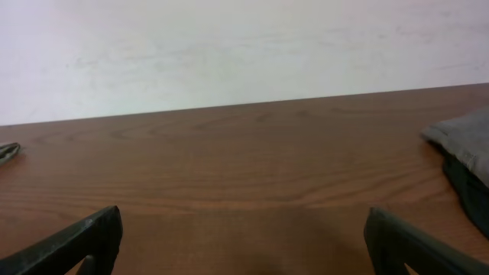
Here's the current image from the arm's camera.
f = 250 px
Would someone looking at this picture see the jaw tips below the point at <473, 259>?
No.
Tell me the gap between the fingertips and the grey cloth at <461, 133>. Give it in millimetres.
Roughly 406mm.
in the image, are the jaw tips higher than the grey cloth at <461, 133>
No.
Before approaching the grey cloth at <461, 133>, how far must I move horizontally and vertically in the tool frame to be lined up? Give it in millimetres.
311mm to the right, 70mm down.
